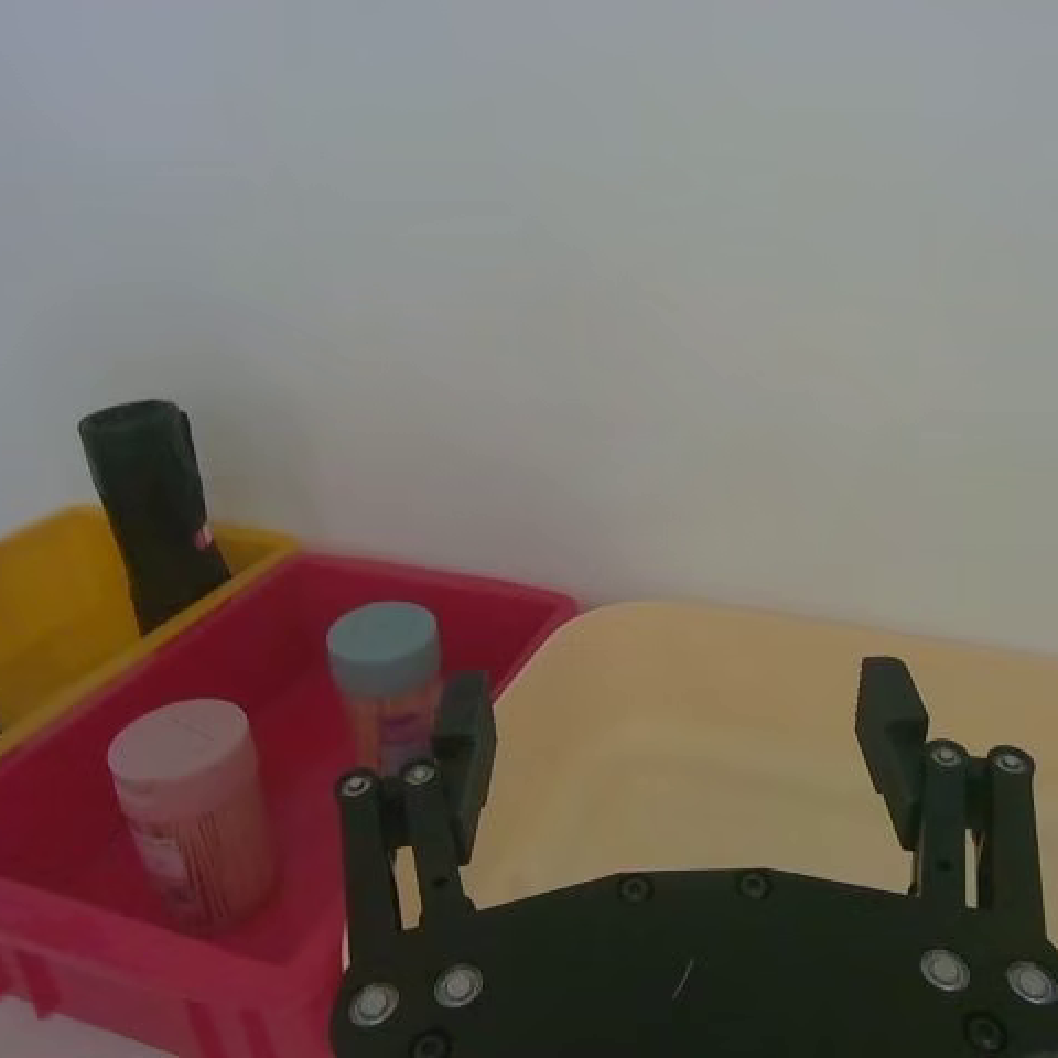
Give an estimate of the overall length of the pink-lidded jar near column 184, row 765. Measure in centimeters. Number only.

9

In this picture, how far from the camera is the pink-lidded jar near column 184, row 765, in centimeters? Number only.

32

